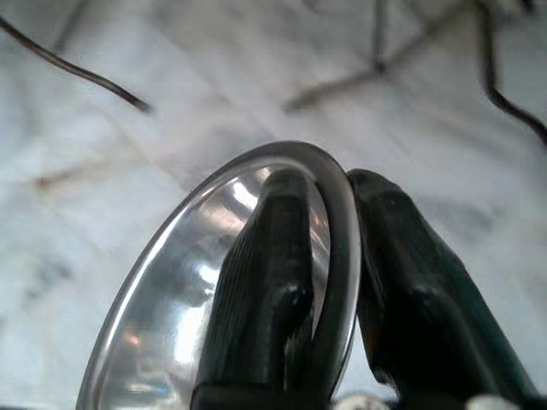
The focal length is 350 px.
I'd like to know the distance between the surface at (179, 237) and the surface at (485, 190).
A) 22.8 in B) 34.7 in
B) 34.7 in
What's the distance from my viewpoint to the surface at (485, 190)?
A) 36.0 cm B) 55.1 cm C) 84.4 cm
C) 84.4 cm
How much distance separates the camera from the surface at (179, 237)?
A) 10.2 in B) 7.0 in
B) 7.0 in
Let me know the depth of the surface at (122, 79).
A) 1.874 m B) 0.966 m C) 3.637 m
B) 0.966 m
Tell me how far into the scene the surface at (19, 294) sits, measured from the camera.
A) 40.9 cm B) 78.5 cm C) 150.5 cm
B) 78.5 cm
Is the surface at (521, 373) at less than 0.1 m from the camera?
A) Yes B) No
A) Yes
